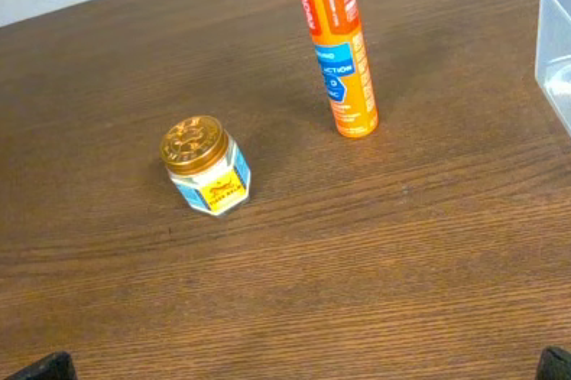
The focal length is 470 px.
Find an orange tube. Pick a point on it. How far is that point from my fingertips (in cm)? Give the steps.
Where the fingertips would meet: at (306, 376), depth: about 9.5 cm
Orange tube: at (334, 42), depth: about 25.3 cm
Ahead = object depth - fingertip depth = 25.3 - 9.5 = 15.8 cm
Right of the fingertips: about 1.3 cm
Down from the fingertips: about -12.5 cm
Total distance = sqrt(ahead^2 + right^2 + down^2) = sqrt(15.8^2 + 1.3^2 + (-12.5)^2) = 20.2 cm
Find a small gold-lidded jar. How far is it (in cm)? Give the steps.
Location: (204, 166)
Edges: (179, 123), (232, 207)
Apparent size = sqrt((232 - 179)^2 + (207 - 123)^2) = 99 px
Physical size: about 5.9 cm
Distance = focal length * physical size / apparent size = 470 * 5.9 / 99 = 28.0 cm
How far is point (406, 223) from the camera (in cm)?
25.6
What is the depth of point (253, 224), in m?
0.283
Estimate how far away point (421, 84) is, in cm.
32.3
